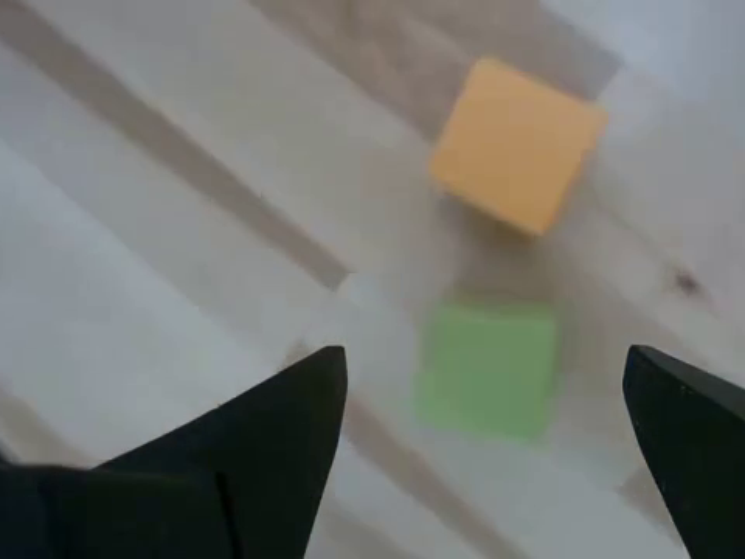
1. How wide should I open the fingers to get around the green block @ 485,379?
~2.8 centimetres
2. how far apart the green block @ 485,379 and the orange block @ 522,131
~5.3 centimetres
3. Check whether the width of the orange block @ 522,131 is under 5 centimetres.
yes
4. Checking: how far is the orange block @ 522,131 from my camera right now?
~10.1 centimetres
